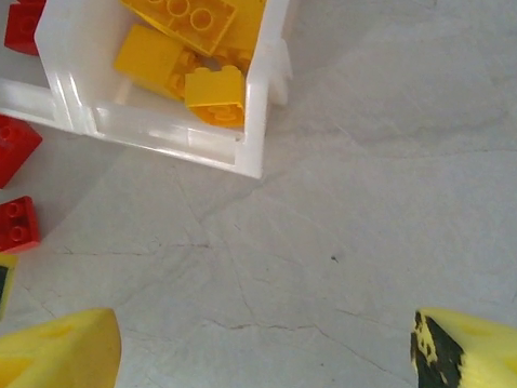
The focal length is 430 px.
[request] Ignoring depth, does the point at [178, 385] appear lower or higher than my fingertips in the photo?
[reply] Lower.
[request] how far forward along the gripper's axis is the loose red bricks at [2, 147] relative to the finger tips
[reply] Approx. 7.8 in.
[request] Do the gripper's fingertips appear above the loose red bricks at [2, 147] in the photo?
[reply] No.
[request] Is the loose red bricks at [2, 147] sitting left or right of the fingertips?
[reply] Left.
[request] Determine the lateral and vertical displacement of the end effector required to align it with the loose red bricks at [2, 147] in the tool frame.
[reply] Left 7.0 in, down 1.6 in.
